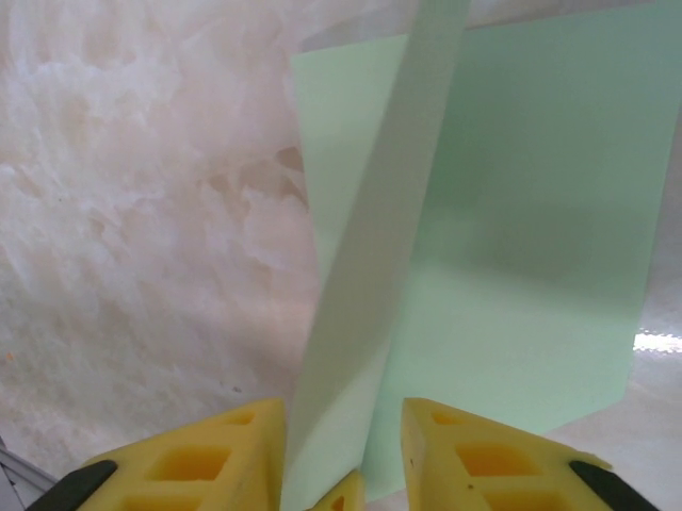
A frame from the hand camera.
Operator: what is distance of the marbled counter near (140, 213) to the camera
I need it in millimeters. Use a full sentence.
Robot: The depth of the marbled counter near (140, 213) is 190 millimeters.
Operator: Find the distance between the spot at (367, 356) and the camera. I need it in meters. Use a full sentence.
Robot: The distance from the camera to the spot at (367, 356) is 0.142 meters.
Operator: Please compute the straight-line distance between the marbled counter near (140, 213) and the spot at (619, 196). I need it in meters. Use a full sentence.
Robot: The marbled counter near (140, 213) and the spot at (619, 196) sit about 0.182 meters from each other.
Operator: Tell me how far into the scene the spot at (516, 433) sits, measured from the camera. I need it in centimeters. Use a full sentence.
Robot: Measured from the camera, the spot at (516, 433) is 7.2 centimeters away.
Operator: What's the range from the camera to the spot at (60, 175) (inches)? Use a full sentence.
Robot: The depth of the spot at (60, 175) is 8.4 inches.
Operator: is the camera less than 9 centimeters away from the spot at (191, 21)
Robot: No
